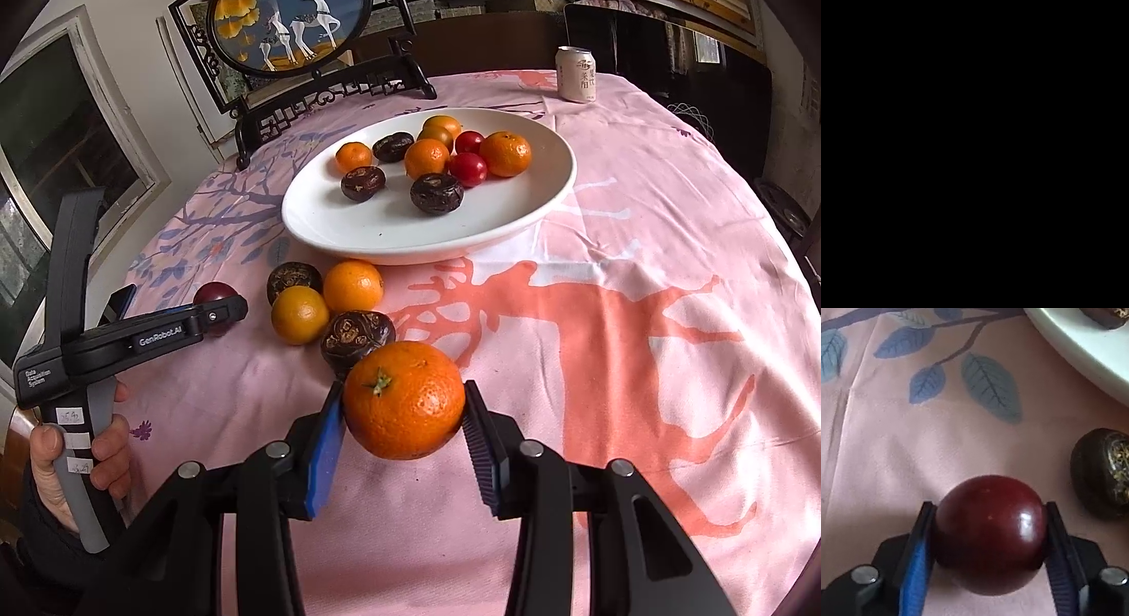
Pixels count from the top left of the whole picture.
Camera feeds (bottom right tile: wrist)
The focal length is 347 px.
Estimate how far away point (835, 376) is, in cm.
16.2
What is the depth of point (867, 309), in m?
0.193
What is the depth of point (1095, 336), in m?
0.200
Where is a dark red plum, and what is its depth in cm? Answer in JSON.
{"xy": [989, 530], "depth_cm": 9.5}
